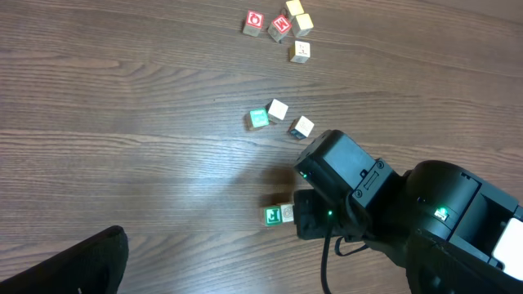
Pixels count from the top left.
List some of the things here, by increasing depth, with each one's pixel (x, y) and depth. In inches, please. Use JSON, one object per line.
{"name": "green letter cube", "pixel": [272, 216], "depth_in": 17.5}
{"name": "green letter cube", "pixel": [257, 118], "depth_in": 18.2}
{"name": "white cube", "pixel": [276, 110], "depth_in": 18.6}
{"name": "white cube", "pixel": [253, 24], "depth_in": 19.1}
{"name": "white cube", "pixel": [279, 27], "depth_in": 19.7}
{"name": "white cube", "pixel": [300, 52], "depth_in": 19.9}
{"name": "yellow cube", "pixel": [301, 24], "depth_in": 20.3}

